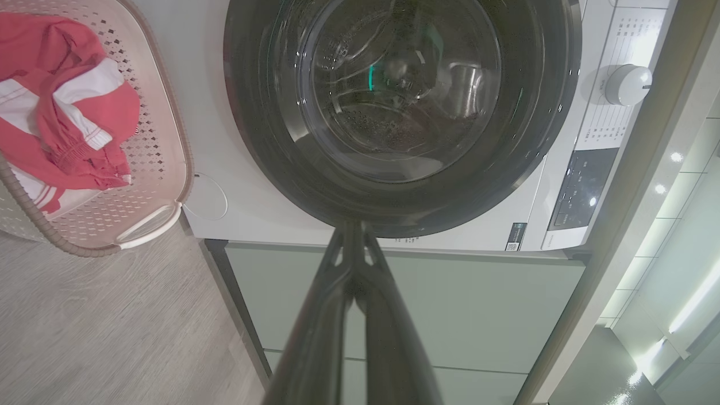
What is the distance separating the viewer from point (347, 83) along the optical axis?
48.6 centimetres

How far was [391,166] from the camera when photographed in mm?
525

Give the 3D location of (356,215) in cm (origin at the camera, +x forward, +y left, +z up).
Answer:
(51.9, 0.6, -2.4)

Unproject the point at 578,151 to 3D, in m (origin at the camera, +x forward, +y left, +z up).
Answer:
(0.460, -0.365, 0.086)

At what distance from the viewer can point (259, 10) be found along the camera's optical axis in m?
0.39

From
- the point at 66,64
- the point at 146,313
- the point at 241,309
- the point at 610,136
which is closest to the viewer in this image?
the point at 66,64

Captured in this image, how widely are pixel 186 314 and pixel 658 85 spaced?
103.9 cm

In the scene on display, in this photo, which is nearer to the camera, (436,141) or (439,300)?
(436,141)

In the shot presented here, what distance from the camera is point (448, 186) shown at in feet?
1.60

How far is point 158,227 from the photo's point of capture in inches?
15.56

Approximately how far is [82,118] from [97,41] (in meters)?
0.16

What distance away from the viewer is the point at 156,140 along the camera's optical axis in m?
0.46

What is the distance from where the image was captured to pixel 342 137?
52.1 cm

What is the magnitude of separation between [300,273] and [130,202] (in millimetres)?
376

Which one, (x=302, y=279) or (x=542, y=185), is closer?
(x=542, y=185)

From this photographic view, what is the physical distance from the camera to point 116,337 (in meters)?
0.50

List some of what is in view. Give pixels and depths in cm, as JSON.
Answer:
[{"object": "door", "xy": [397, 111], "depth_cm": 49.1}]

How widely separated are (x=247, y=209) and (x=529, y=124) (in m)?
0.54
